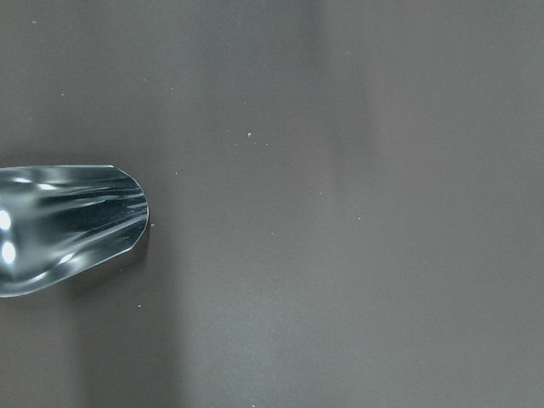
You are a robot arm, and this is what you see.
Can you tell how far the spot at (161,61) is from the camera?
33.1 cm
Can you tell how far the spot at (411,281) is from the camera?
34.9 cm
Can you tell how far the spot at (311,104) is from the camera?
33.7 cm
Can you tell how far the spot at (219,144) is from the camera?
33.6 cm
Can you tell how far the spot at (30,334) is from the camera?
33.9 cm
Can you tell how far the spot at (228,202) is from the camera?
33.9 cm
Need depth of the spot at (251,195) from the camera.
33.9 cm
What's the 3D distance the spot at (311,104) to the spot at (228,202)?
11.0 cm
